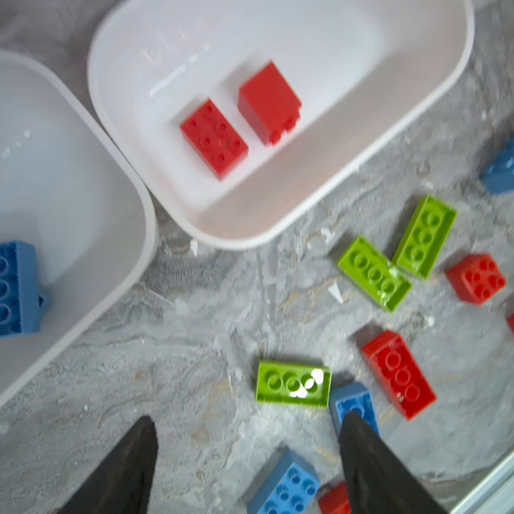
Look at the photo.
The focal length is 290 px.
Q1. To shift the view from the small square red plastic brick at 214,140 toward the red lego at 397,372, should the camera pan right or left?
A1. right

Q2. Poking the red lego at 397,372 so it moves away from the image's vertical centre line: right or left side?
A2. left

